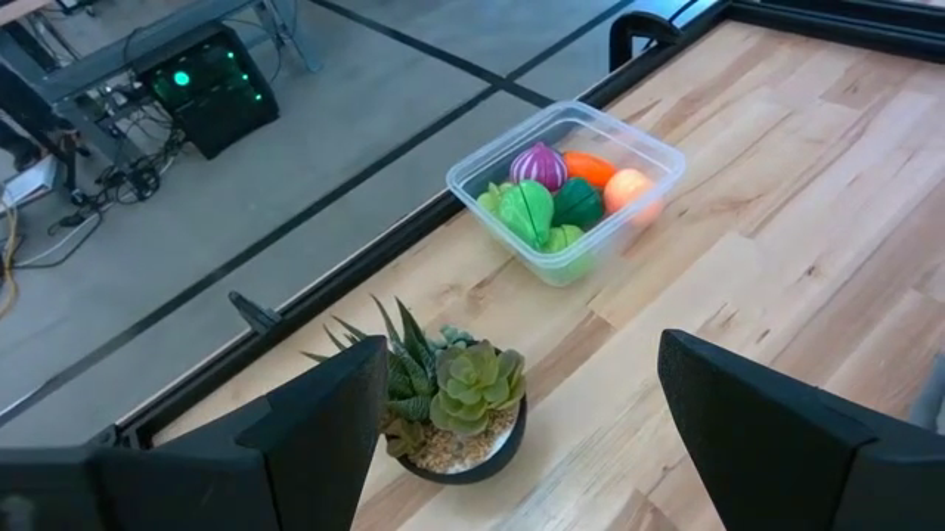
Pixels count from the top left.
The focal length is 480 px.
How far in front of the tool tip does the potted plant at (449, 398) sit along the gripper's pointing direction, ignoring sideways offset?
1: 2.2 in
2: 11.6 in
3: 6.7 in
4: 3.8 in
3: 6.7 in

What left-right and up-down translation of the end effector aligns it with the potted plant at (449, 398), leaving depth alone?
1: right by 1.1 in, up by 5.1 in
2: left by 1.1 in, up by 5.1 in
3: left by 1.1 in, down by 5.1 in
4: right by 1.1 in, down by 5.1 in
3: left by 1.1 in, down by 5.1 in

